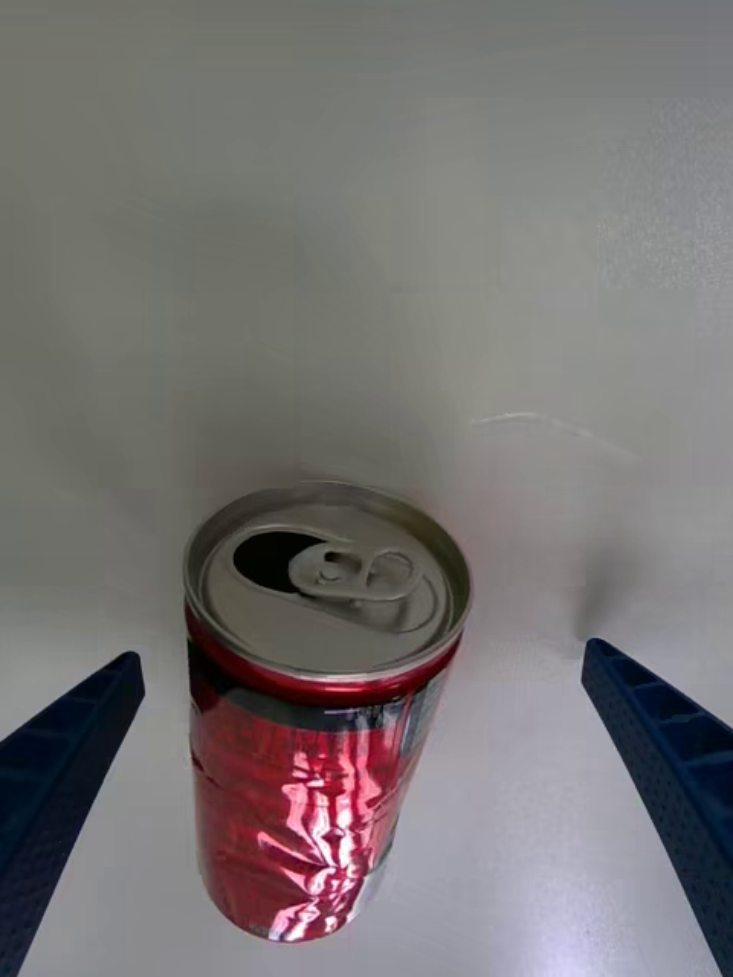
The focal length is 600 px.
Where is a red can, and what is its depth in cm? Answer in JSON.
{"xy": [313, 719], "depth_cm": 9.7}
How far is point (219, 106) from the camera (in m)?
0.098
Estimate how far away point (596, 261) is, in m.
0.101
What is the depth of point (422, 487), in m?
0.130
